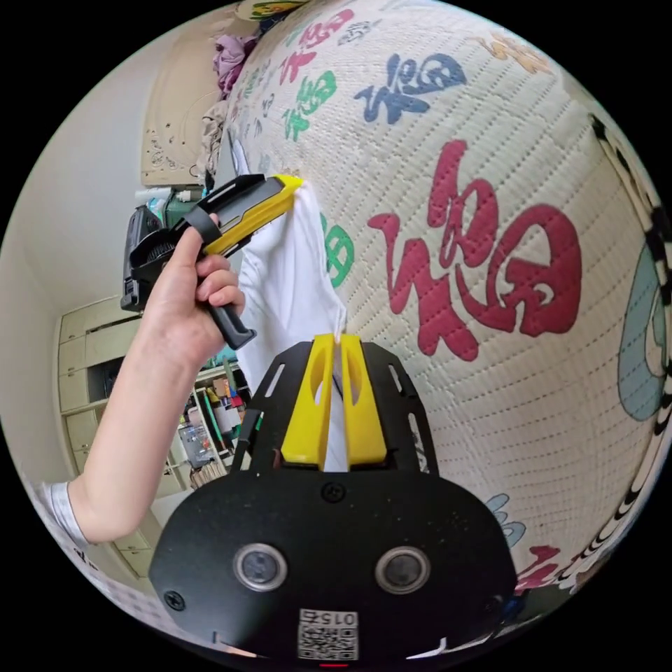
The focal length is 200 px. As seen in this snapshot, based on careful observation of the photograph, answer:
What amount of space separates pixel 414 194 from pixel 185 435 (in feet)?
9.533

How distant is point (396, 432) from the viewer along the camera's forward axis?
6.5cm

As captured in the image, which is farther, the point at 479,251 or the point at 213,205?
the point at 213,205

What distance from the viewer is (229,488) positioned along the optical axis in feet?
0.140

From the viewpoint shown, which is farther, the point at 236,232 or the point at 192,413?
the point at 192,413

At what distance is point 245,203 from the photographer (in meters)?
0.162

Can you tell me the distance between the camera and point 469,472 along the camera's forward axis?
0.380 ft

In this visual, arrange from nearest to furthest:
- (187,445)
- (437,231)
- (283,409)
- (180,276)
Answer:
(283,409)
(437,231)
(180,276)
(187,445)

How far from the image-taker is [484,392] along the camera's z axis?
0.332 ft

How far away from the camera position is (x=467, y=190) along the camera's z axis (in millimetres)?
75

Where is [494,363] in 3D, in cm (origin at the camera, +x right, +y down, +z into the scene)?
(9.1, 1.3, 9.3)

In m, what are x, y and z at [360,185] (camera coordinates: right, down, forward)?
(0.018, -0.125, 0.129)

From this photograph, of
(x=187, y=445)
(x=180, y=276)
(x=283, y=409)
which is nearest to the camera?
(x=283, y=409)

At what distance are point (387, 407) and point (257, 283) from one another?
343 millimetres

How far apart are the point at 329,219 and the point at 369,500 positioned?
205mm

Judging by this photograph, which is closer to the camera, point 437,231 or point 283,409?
point 283,409

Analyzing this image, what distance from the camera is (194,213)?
13.5 cm

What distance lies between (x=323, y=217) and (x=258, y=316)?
9.97 inches

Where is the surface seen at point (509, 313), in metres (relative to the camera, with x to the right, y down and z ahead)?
(0.091, -0.015, 0.080)

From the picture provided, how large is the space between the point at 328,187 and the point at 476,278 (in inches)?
6.09

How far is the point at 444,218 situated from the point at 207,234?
0.193m

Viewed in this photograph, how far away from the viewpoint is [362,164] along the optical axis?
0.392 feet

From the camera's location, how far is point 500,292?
8.2 centimetres
